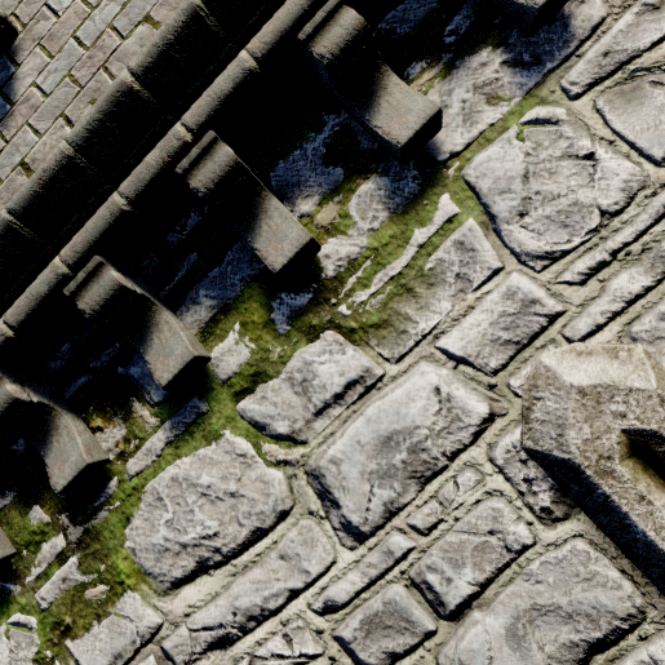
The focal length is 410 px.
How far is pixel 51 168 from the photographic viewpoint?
95.9 inches

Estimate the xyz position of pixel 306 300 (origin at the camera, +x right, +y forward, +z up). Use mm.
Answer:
(-156, 2591, 196)

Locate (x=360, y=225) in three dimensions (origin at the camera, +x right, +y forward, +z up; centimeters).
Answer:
(18, 256, 65)

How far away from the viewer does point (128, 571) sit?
8.84 ft

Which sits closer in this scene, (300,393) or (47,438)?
(300,393)

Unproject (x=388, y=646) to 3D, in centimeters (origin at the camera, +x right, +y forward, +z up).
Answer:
(32, 230, -182)

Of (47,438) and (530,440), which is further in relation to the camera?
(47,438)

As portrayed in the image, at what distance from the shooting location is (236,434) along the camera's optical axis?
2.61 meters

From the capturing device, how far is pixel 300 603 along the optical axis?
2431 mm

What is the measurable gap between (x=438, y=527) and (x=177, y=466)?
168 centimetres

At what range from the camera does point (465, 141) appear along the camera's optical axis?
2.46 m

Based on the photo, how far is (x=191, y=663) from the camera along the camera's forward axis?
2.55 meters

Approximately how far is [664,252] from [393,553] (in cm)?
223

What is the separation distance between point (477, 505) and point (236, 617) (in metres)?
1.64

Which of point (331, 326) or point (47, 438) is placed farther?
point (47, 438)

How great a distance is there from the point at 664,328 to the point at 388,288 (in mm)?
1482

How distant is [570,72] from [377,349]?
1.90 meters

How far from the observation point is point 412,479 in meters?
2.36

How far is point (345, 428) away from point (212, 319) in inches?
43.8

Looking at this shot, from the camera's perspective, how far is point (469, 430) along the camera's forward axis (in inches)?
91.0

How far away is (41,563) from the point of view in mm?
2840
